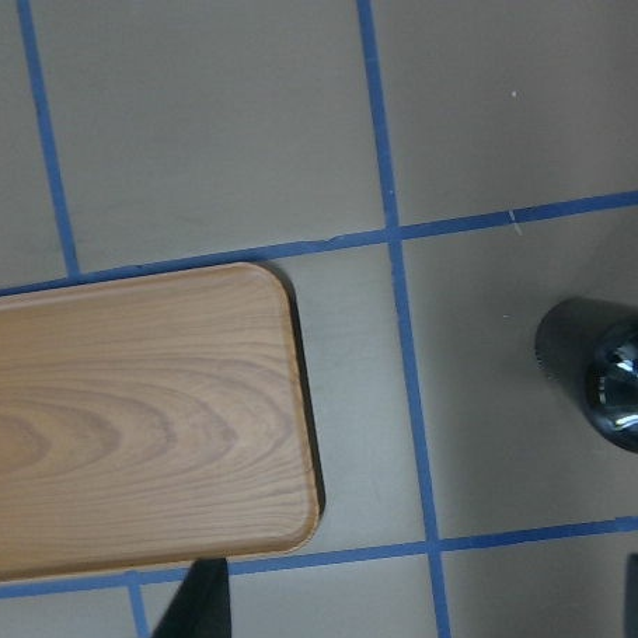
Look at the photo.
Left or right: where is the tray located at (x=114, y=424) relative to the jaws?
Answer: left
